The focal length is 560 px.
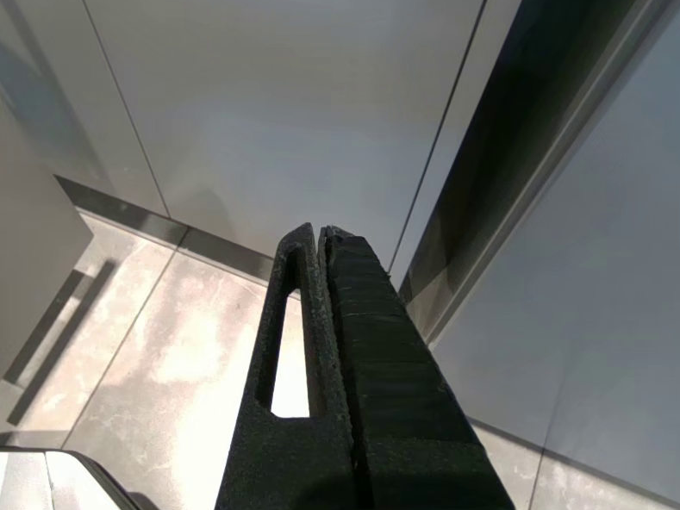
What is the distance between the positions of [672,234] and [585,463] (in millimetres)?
574

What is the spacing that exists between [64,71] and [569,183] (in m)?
0.510

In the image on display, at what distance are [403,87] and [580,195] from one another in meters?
0.154

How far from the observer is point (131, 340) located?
2.751 feet

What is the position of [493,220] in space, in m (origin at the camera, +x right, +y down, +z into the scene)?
(0.109, -0.025, 0.420)

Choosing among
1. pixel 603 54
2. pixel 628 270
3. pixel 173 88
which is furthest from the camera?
pixel 173 88

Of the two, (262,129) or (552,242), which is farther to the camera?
(262,129)

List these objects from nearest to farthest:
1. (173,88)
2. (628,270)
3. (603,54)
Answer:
(603,54)
(628,270)
(173,88)

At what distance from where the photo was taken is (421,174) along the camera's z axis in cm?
51.0

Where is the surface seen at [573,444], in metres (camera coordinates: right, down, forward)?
(0.299, 0.245, 0.751)

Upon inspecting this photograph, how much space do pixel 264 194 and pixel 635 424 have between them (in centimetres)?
46.5

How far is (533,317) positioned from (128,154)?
50.4cm

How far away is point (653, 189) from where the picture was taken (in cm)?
31.3

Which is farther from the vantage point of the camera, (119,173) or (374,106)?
(119,173)

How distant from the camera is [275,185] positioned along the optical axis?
0.614 metres

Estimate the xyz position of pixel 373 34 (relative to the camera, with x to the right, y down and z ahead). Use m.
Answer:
(0.021, -0.151, 0.389)

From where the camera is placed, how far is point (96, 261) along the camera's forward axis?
2.914 feet

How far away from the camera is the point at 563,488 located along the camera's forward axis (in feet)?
2.748

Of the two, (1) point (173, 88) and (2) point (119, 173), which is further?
(2) point (119, 173)

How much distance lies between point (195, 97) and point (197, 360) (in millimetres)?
450

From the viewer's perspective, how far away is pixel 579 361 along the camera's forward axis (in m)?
0.526

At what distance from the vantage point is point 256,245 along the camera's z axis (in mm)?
781

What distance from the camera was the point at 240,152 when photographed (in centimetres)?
58.2
